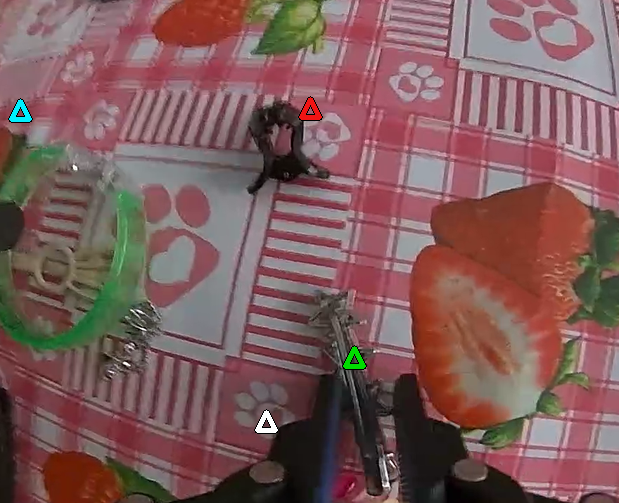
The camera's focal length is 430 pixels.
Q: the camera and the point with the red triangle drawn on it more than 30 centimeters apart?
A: No
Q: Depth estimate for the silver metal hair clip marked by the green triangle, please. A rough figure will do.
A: Around 13 centimeters
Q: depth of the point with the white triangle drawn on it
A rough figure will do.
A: Around 13 centimeters
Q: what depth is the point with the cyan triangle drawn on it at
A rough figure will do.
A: Around 18 centimeters
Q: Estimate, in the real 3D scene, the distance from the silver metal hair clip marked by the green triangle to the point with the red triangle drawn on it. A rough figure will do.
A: Around 9 centimeters
